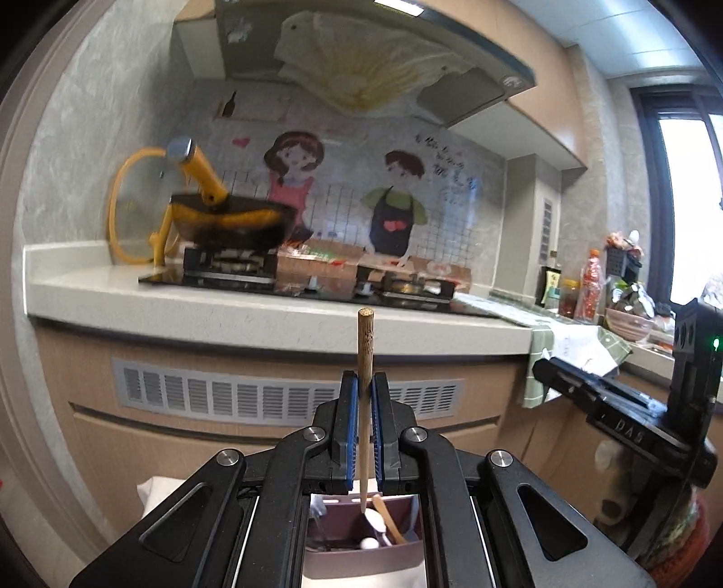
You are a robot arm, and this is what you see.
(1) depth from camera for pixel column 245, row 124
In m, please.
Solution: 0.729 m
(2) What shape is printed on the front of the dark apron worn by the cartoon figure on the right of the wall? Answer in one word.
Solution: Heart
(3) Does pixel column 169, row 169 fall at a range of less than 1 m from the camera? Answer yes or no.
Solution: yes
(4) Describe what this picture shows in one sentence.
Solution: A black gripper holds a thin wooden stick upright above a container of utensils in a kitchen, with a pan on the stove and cartoon figures on the wall behind it.
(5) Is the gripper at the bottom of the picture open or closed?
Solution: Closed on a thin stick
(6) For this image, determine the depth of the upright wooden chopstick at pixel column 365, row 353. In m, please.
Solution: 0.125 m
